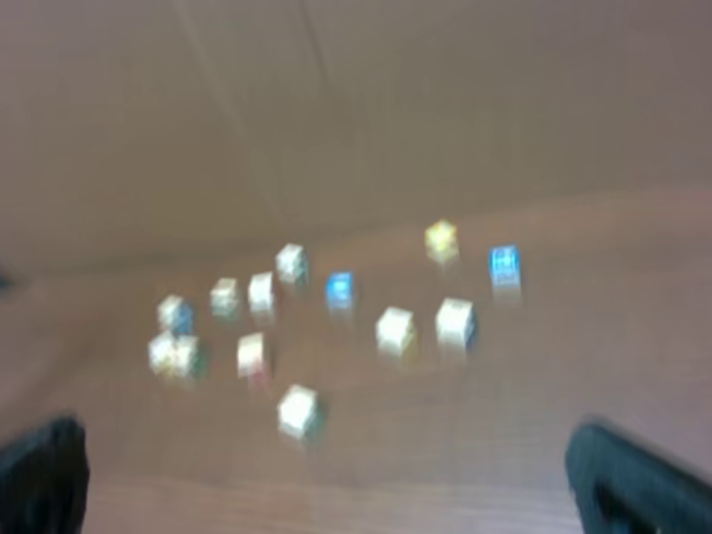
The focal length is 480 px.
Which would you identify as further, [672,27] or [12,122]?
[12,122]

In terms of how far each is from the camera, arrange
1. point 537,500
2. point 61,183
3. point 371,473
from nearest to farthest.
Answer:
point 537,500 < point 371,473 < point 61,183

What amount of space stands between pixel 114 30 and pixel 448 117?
414 millimetres

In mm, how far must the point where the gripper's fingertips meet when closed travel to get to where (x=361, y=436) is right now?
378

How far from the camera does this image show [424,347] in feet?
1.680

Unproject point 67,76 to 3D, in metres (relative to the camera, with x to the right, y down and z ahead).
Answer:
(-0.380, -0.251, 0.615)

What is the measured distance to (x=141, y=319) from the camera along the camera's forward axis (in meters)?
0.723

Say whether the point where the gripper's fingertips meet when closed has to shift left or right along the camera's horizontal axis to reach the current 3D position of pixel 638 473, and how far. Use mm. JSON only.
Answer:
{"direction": "right", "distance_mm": 48}

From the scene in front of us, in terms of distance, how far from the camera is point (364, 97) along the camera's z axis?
1.870 feet

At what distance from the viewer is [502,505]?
1.211 ft

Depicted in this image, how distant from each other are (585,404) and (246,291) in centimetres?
45.8

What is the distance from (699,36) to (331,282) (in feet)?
1.549

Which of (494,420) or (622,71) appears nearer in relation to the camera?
(494,420)

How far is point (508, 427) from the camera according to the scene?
1.368ft

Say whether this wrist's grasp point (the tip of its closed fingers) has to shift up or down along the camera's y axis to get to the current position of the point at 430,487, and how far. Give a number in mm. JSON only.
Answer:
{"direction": "down", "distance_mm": 146}

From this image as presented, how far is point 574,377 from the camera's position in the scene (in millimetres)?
435

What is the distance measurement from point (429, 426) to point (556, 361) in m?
0.134

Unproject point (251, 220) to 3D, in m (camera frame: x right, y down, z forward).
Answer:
(-0.158, -0.070, 0.720)

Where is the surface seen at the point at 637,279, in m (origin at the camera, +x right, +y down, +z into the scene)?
(0.288, 0.013, 0.501)

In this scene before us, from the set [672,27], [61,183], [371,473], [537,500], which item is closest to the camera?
[537,500]

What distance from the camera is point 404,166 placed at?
621 millimetres

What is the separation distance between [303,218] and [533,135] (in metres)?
0.324

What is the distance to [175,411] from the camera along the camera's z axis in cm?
54.8

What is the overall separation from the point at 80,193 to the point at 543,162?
2.241ft

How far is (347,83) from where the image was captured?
1.844 ft

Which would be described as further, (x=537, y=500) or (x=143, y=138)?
(x=143, y=138)

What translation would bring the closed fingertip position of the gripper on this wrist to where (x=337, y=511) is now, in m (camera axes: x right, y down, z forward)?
(-0.012, 0.170, 0.308)
